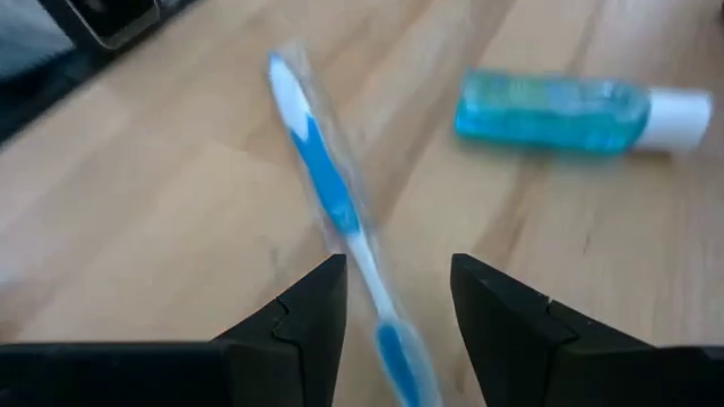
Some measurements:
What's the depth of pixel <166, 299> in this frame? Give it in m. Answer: Depth: 0.132 m.
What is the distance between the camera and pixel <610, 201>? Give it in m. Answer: 0.141 m from the camera.
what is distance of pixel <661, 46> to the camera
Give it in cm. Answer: Somewhere near 18.6 cm.
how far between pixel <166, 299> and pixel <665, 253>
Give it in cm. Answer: Approximately 18.0 cm.
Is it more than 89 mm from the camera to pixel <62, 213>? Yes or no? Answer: yes
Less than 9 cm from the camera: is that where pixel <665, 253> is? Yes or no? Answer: no
